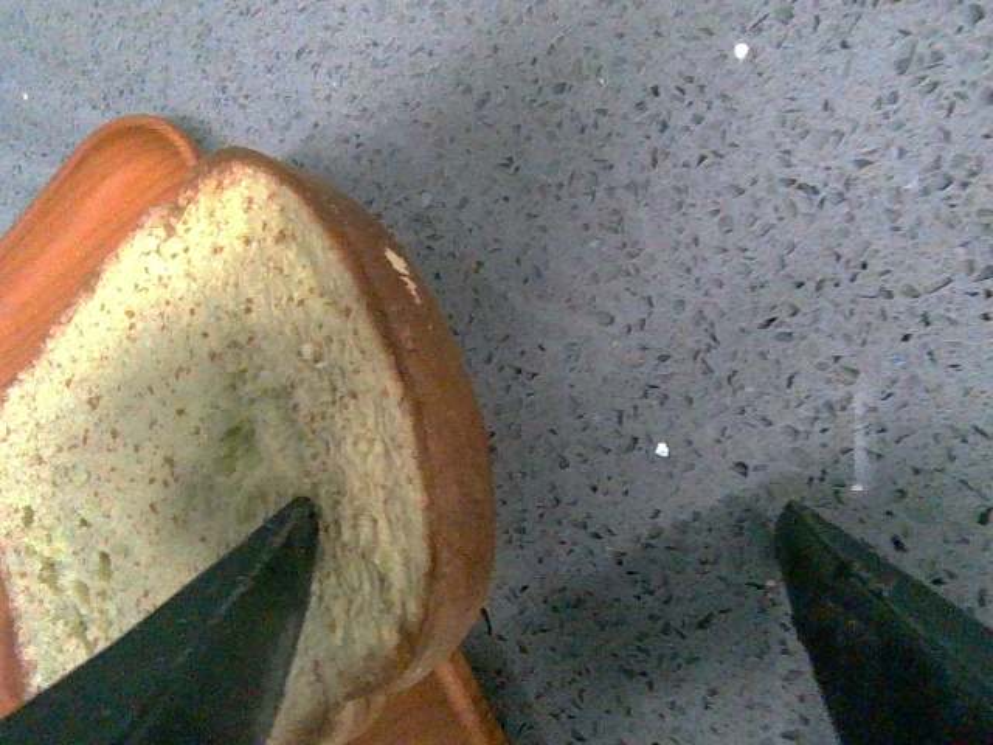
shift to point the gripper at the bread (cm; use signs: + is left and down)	(+4.9, -2.1)
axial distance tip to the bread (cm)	1.7
